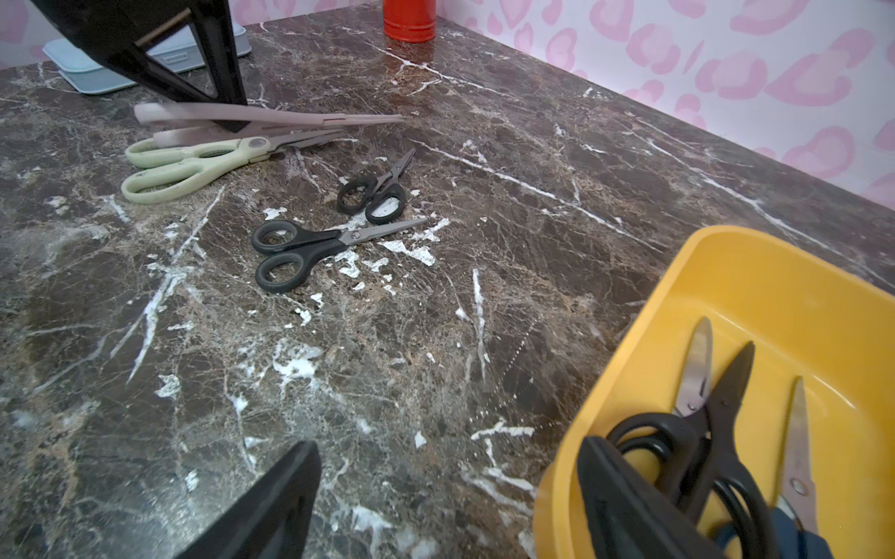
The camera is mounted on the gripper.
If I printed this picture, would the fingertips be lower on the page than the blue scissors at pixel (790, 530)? No.
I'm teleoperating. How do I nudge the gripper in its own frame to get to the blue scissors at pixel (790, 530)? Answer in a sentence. In the end effector's own frame, reaching the blue scissors at pixel (790, 530) takes a move of 173 mm to the right, 87 mm down and 27 mm forward.
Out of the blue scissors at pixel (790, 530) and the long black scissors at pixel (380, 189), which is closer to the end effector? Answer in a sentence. The hand is nearer to either the blue scissors at pixel (790, 530) or the long black scissors at pixel (380, 189), and that one is the blue scissors.
